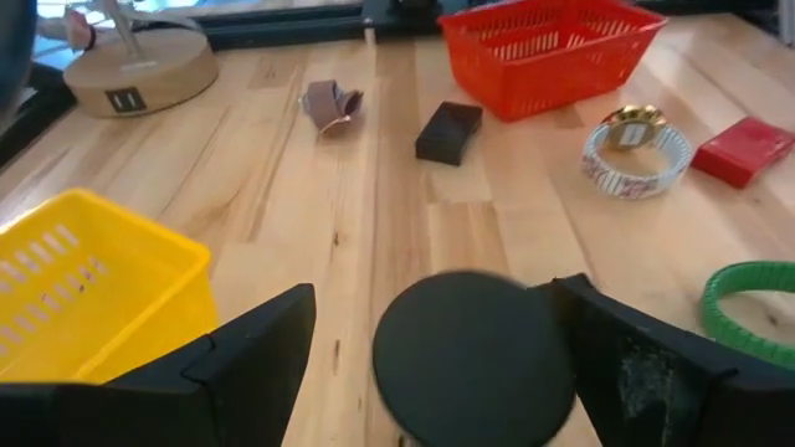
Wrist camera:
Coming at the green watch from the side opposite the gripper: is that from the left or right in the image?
right
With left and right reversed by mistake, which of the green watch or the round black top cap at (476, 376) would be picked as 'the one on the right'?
the round black top cap
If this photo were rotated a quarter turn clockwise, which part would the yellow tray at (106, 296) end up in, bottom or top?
top
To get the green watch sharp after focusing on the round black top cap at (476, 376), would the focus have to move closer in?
no
